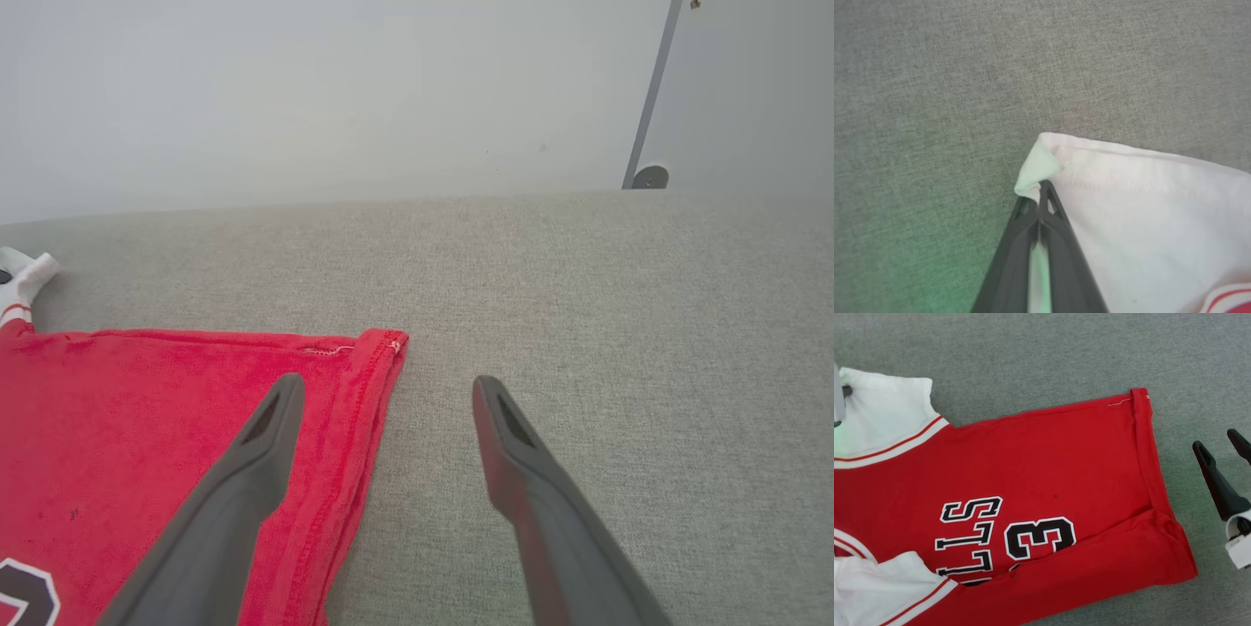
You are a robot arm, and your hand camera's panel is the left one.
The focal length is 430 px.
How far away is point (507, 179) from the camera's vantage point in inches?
22.62

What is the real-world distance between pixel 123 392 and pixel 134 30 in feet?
1.487

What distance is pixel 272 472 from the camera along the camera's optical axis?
82 millimetres

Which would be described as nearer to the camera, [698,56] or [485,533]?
[485,533]

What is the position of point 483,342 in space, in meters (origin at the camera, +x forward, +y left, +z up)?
(0.245, -0.037, -0.016)

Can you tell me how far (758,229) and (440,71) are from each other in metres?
0.347

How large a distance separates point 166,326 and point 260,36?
1.213 feet

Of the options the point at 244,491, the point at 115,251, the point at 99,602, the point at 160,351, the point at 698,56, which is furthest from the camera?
the point at 698,56

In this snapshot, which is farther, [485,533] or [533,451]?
[485,533]

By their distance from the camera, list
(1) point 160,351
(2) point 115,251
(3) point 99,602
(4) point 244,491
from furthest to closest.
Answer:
(2) point 115,251 > (1) point 160,351 > (3) point 99,602 > (4) point 244,491

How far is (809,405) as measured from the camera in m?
0.213

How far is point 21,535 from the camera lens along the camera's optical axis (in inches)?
7.15

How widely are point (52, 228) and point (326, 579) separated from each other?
0.447 metres

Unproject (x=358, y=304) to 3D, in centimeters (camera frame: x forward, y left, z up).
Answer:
(27.0, 3.7, 0.5)

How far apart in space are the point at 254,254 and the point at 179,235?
89 mm

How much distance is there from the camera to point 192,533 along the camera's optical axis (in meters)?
0.064

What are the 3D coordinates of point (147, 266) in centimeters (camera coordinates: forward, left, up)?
(32.3, 21.4, 3.7)

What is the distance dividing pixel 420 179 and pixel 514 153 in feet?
0.402

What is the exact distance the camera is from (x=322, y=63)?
47.8 centimetres

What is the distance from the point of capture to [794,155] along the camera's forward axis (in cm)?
57.5

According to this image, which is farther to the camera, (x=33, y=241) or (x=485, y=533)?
(x=33, y=241)

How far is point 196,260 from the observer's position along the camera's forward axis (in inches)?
12.62

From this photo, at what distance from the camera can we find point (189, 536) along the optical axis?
6.3 cm
